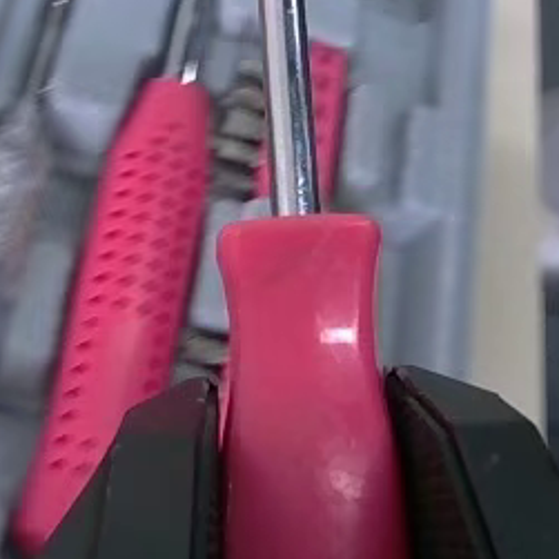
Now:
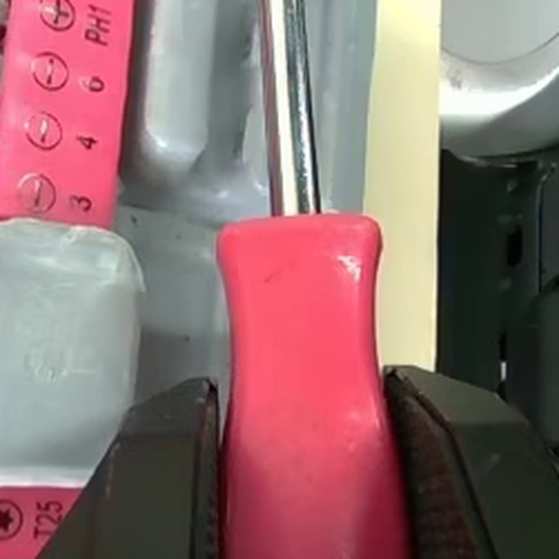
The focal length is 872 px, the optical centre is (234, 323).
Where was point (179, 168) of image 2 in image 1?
[361, 192]
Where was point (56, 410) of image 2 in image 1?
hidden
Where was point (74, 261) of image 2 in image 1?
hidden
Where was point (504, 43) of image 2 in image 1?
out of view
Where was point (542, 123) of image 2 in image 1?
out of view
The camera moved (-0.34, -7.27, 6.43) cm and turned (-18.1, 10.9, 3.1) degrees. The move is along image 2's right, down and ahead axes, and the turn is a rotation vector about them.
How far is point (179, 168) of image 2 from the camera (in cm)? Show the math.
In image 1: (361, 192)
Lens distortion: small
Corrected for the turn = (361, 192) rotated by (18.1, -10.9, -3.1) degrees = (181, -115)
Parallax in y = -115 - 168 = -283 px
Pixels from centre = -115 - 323 = -438 px
Depth = (focal length * move down - pixels from centre * move ahead) / parallax = (872 * (-7.27) - (-438) * 6.43) / (-283) = (-6339.44 - (-2816.34)) / (-283) = -3523.1 / (-283) = 12.4 cm
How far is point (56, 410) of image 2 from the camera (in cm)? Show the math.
In image 1: hidden, so can't triangulate
Estimated depth: about 11.0 cm
